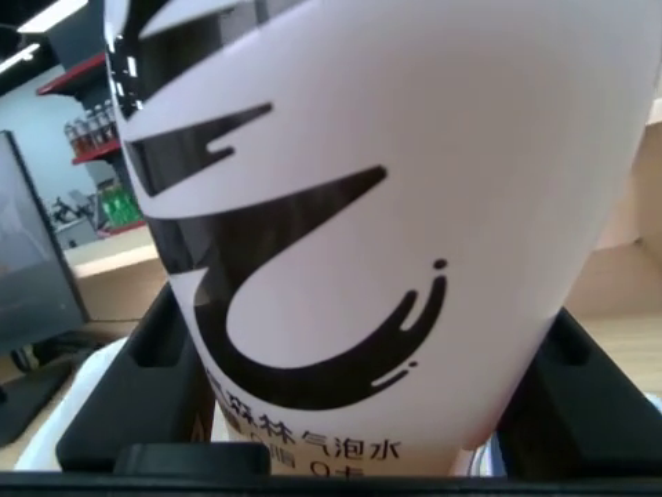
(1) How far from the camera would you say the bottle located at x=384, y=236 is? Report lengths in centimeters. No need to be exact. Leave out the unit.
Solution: 5
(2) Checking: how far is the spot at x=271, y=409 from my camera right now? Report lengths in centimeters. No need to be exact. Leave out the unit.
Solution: 7
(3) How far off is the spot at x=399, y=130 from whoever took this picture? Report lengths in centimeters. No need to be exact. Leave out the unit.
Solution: 5
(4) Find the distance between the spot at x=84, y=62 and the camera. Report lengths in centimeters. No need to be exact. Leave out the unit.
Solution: 192
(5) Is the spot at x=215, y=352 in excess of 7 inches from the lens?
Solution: no
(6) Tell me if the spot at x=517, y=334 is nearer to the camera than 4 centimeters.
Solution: no
